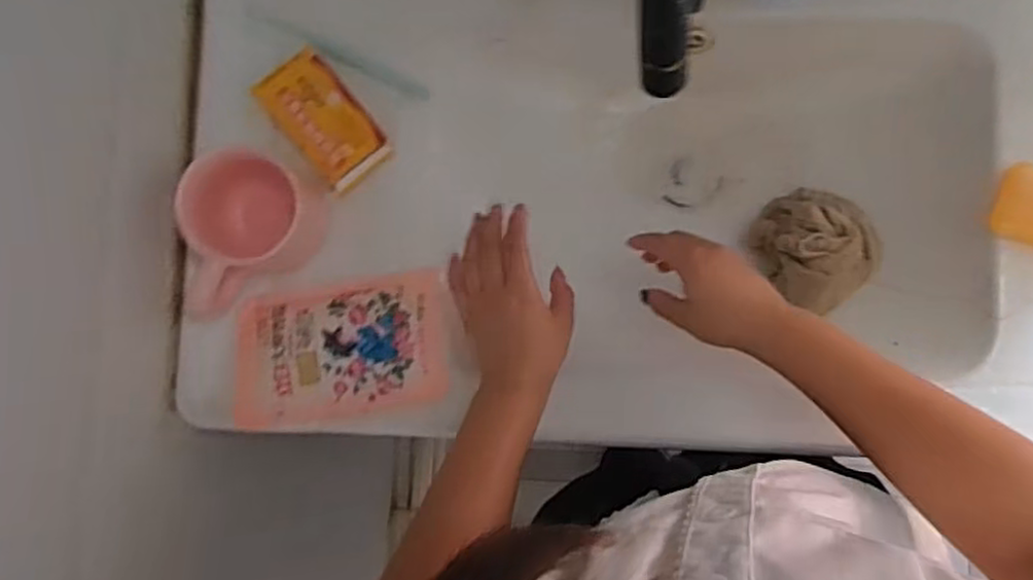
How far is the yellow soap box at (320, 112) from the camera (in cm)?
60.6
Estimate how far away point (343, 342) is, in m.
0.586
